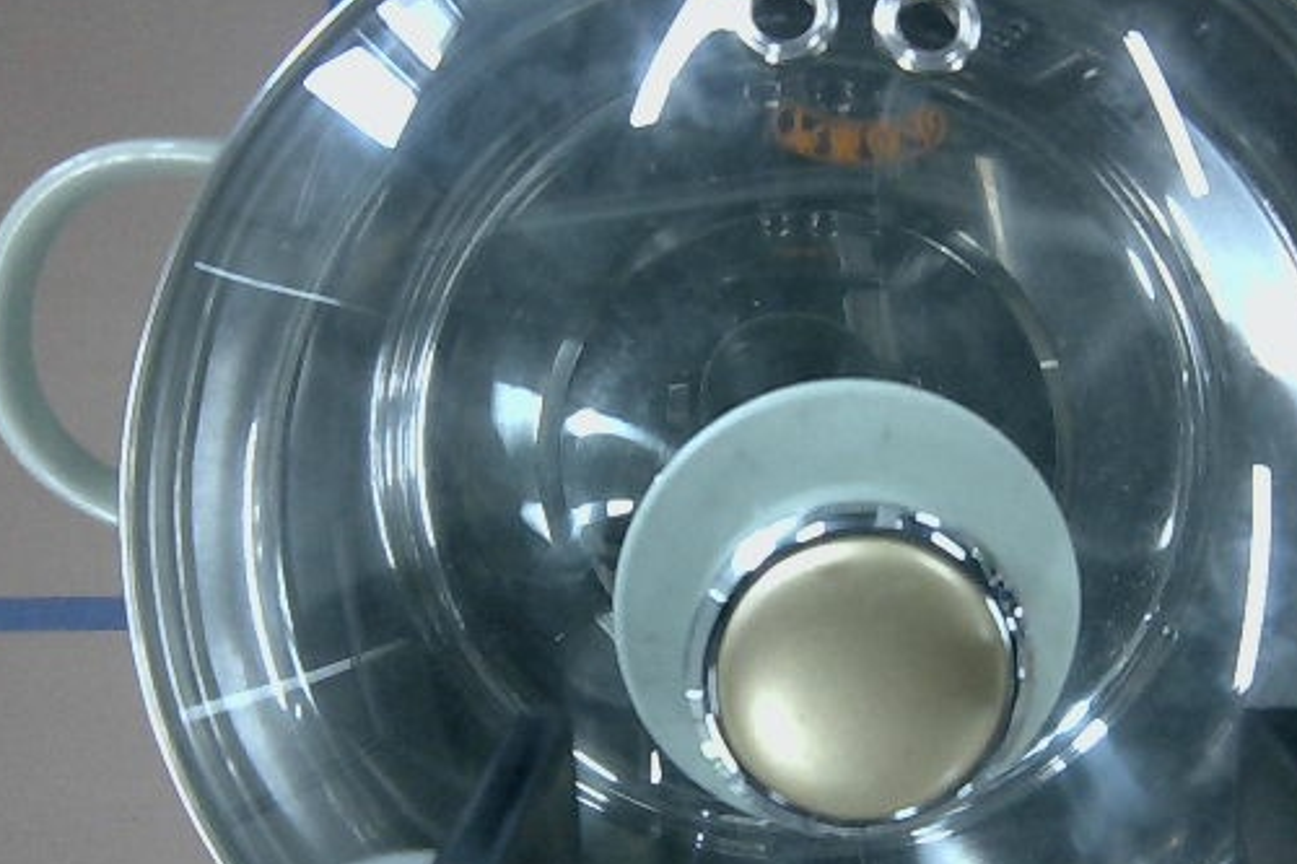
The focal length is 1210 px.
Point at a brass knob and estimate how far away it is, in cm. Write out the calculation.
Position in the image: (865, 686)
Opposite edges: (714, 715), (1009, 641)
Size in pixels = √((1009 − 714)² + (715 − 641)²) = 304 px
Real size ≈ 3.9 cm
Distance from the camera = focal length × real size ÷ size in pixels = 1210 × 3.9 ÷ 304 = 15.5 cm
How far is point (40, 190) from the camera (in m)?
0.206
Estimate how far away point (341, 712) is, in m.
0.232
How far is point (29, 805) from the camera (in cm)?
35.9
